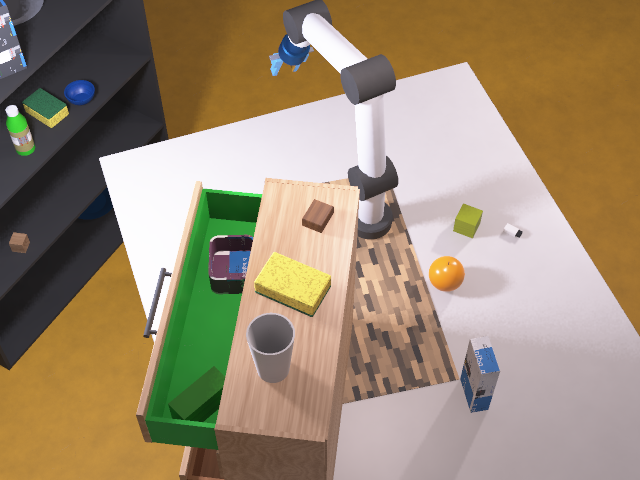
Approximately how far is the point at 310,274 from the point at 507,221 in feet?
2.798

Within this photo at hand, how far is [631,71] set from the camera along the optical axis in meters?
3.717

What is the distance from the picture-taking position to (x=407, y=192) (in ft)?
8.079

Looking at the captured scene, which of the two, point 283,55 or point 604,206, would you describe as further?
point 604,206

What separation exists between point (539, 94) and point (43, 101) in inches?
71.43

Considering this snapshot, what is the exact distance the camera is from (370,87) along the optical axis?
203.1 cm

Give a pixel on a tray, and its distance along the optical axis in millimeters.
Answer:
(229,263), 1894 millimeters

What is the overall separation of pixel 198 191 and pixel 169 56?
79.32 inches

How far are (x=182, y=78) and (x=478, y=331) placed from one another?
188.1 centimetres

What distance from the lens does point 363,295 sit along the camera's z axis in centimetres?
228.4

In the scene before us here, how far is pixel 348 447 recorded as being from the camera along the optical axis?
206.7cm

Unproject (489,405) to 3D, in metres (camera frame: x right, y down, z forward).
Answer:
(0.358, 0.349, 2.100)

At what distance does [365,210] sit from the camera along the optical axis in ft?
7.618

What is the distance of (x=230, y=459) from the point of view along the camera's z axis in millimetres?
1664

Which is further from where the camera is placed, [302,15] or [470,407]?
[302,15]

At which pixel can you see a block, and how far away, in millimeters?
(199, 398), 1666 millimeters

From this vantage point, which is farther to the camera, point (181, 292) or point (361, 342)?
point (361, 342)

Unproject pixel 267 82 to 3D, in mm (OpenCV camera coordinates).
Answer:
(-194, -583, 3682)

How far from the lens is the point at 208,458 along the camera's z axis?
1.914 m
